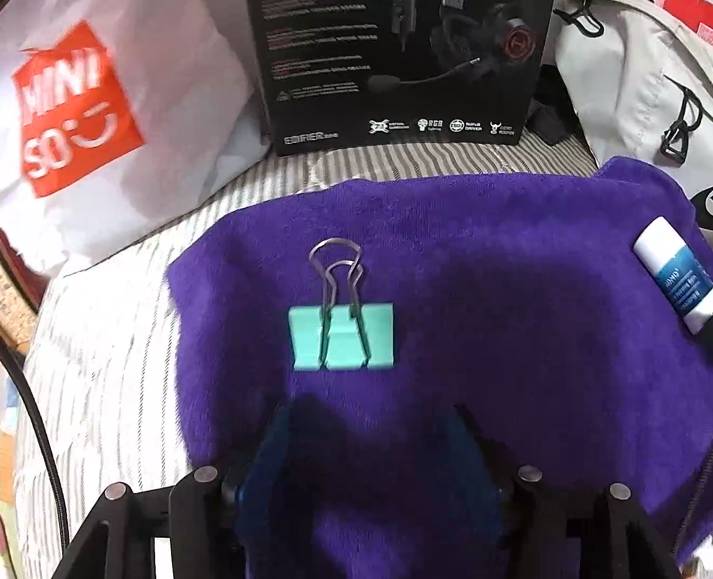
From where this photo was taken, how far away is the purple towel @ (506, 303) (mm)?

148 millimetres

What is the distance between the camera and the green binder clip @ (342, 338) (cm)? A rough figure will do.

13 centimetres

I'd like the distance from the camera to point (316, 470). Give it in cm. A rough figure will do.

11 centimetres

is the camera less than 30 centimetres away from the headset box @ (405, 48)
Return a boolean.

true

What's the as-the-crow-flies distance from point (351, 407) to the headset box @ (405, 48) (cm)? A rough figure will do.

22 centimetres

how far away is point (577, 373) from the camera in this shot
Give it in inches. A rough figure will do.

5 inches

